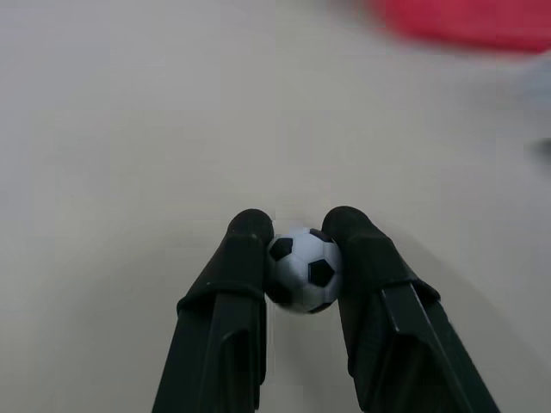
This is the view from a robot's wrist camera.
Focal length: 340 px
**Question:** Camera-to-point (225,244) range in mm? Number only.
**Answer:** 74

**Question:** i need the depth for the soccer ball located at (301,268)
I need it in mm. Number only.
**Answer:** 75

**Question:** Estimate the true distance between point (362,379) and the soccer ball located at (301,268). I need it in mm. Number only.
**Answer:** 25

